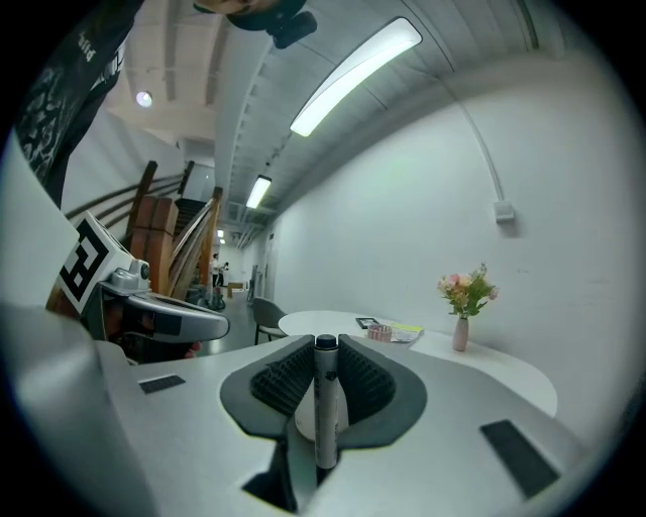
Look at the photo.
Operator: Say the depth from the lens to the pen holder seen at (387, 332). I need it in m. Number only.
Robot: 0.465
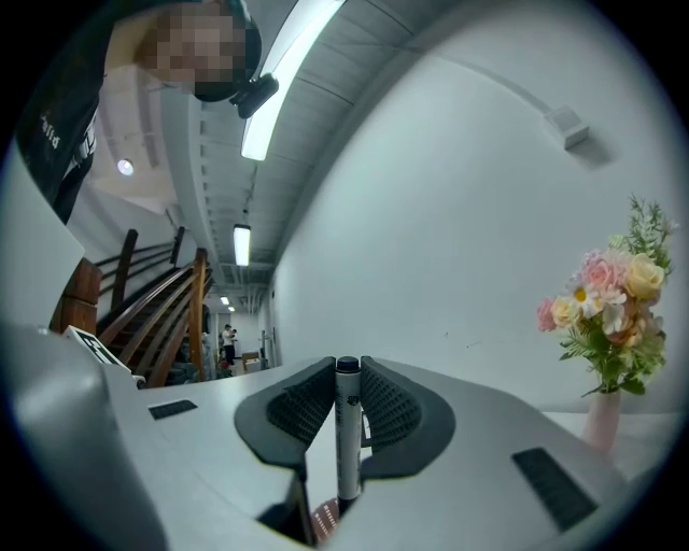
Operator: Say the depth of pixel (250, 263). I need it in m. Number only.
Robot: 2.920
